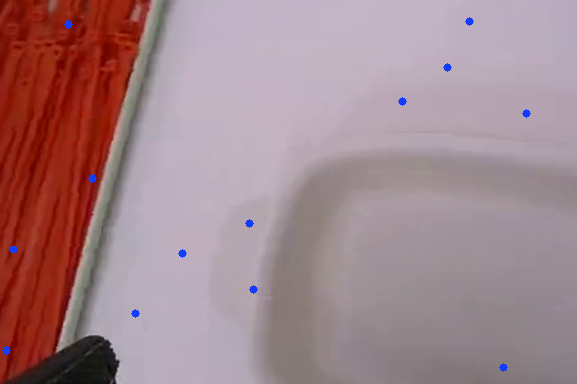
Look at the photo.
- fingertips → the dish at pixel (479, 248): 17.5 cm
